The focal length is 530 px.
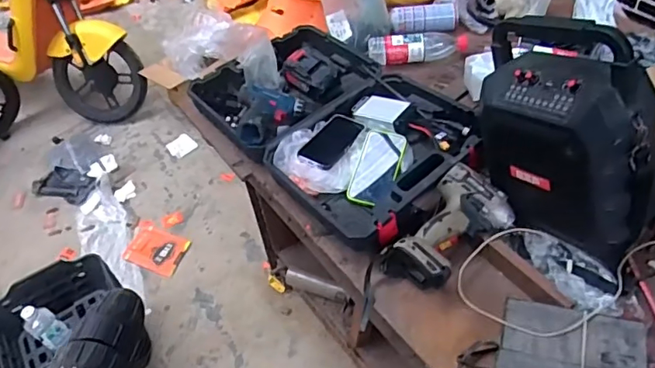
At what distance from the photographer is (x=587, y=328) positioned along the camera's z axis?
0.70 m

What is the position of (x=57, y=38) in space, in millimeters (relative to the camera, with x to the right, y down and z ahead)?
(-1051, -566, 2060)

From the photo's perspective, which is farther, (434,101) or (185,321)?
(185,321)

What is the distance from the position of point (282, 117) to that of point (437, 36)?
437 mm

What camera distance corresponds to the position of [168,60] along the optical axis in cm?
212.8

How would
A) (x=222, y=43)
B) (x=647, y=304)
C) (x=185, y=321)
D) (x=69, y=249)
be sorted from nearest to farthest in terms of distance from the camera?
(x=647, y=304)
(x=185, y=321)
(x=69, y=249)
(x=222, y=43)

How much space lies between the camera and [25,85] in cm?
219.6

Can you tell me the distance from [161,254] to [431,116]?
3.760 feet

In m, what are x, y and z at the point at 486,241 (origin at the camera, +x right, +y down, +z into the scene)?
(0.252, 0.090, 0.838)

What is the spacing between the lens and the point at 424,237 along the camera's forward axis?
81.6 cm

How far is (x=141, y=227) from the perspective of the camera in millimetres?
1876

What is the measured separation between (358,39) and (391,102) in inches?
11.38

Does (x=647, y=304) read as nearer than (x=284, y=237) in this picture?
Yes

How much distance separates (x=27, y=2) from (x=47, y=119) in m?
0.49

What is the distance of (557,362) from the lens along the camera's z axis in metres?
0.69

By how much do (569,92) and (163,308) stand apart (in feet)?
4.53

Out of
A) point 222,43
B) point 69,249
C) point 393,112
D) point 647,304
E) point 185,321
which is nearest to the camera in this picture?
point 647,304

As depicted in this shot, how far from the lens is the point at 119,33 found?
2142 mm

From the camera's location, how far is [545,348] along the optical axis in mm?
701

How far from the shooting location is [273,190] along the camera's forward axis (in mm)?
1020

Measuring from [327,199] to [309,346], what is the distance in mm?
714

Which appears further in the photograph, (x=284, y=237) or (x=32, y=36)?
(x=32, y=36)

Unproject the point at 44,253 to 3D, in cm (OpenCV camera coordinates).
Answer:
(-99.1, 24.3, 185.7)
